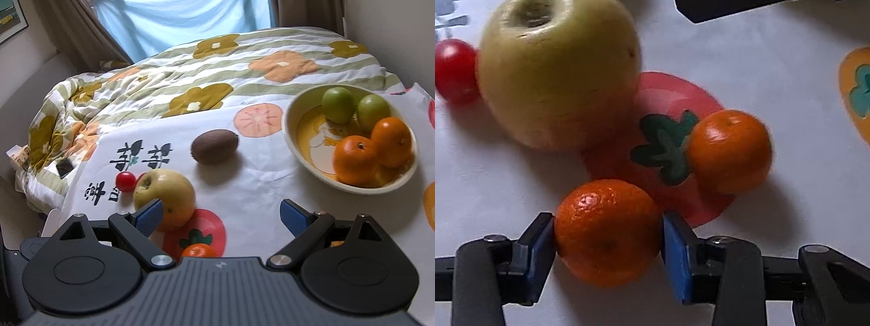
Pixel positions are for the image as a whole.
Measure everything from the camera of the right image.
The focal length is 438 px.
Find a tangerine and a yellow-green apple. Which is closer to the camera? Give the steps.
Tangerine: pixel (607, 231), depth ~ 12.8 cm
Yellow-green apple: pixel (558, 64), depth ~ 15.9 cm
Compare the depths: 12.8 < 15.9
Closer: tangerine
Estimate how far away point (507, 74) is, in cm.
16.1
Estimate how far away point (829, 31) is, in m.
0.26
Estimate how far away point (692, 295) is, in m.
0.10
